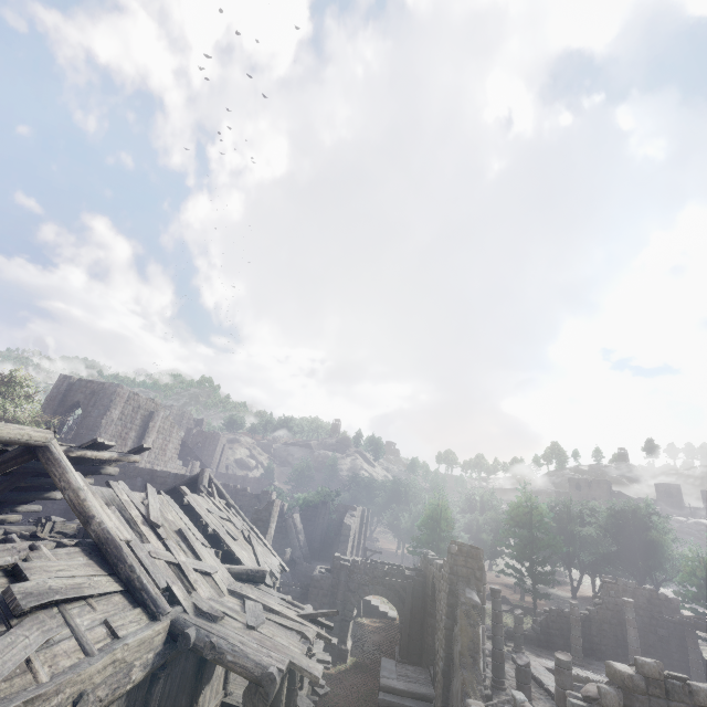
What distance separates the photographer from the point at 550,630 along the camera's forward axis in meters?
24.5

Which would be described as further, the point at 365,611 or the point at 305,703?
the point at 365,611

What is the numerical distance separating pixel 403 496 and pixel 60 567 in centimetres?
7258

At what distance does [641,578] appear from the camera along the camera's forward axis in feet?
134

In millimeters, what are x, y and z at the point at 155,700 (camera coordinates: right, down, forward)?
(-3874, 6788, 6906)

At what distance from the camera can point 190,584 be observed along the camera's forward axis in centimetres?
878

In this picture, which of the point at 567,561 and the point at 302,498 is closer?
the point at 302,498

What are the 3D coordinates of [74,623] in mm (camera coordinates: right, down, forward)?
(-4540, 4396, 5754)

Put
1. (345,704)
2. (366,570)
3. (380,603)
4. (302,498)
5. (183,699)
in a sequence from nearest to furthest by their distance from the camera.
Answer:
(183,699) < (345,704) < (366,570) < (380,603) < (302,498)

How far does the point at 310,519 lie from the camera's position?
41.0m

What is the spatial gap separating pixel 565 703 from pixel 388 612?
828 inches

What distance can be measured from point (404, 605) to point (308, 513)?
23480mm

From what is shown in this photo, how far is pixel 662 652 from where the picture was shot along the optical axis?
23.8m

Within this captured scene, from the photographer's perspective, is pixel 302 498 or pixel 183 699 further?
pixel 302 498

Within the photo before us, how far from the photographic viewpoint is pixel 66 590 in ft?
19.6

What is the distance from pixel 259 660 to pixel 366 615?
1007 inches

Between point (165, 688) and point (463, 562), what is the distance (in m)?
10.7

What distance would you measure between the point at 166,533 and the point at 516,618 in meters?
23.8

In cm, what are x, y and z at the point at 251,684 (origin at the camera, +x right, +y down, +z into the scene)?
(-206, 667, 712)

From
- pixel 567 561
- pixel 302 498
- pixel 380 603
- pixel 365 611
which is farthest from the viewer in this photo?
pixel 567 561

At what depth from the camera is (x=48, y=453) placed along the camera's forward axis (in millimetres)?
8539

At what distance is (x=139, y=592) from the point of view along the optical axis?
734 centimetres

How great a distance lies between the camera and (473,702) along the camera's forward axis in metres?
9.12
